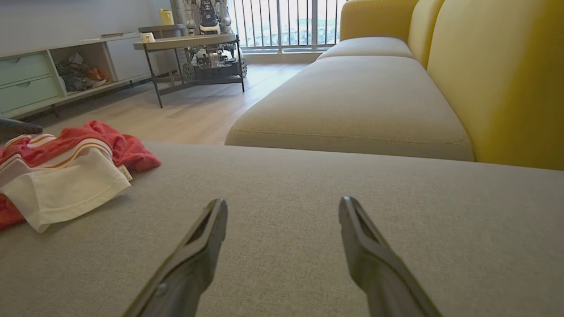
From the camera, how far is the drawer cabinet near (17, 78)? Tell me briefly. Answer: About 172.8 cm.
Is point (448, 228) more in the foreground than the low table near (187, 43)? Answer: yes
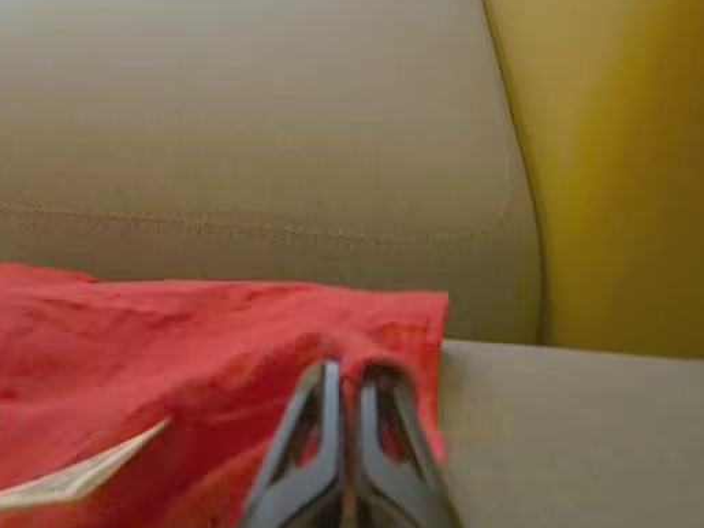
From the camera, how far is point (320, 201)? Tell me briefly. Answer: About 43.7 cm.
Is point (509, 456) more in the foreground than point (157, 116)? Answer: yes
